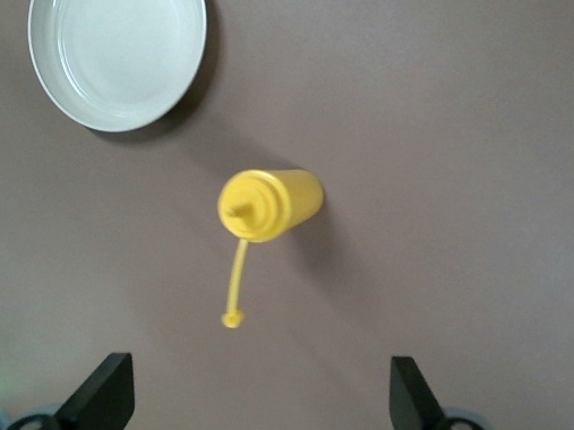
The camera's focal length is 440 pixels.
<question>Is distance camera to point (170, 243) smaller than 0.81 metres?</question>
<answer>yes</answer>
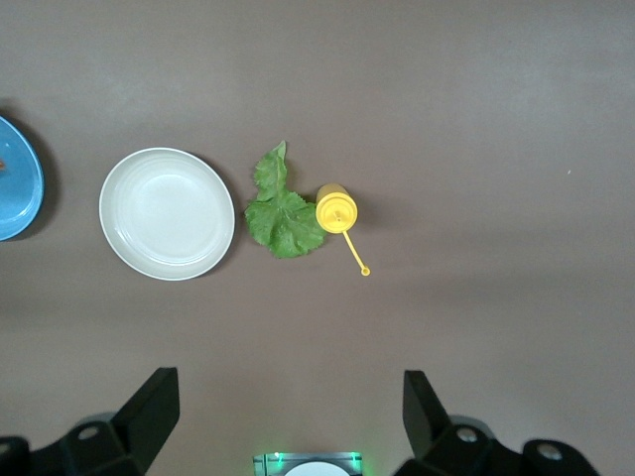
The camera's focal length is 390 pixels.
<question>Is distance camera to point (279, 112) smaller than 0.3 metres?</question>
<answer>no</answer>
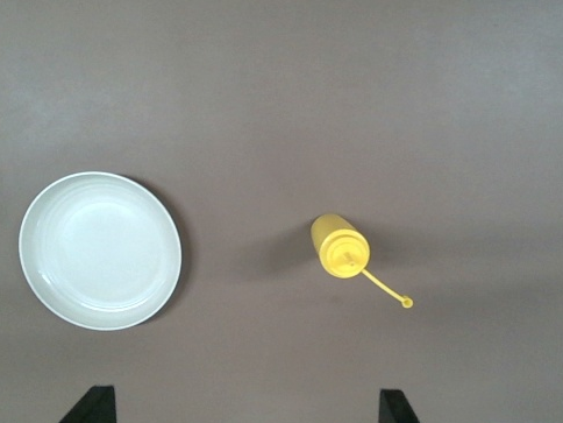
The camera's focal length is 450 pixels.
<question>Is distance camera to point (196, 105) smaller than 0.4 metres?</question>
<answer>no</answer>
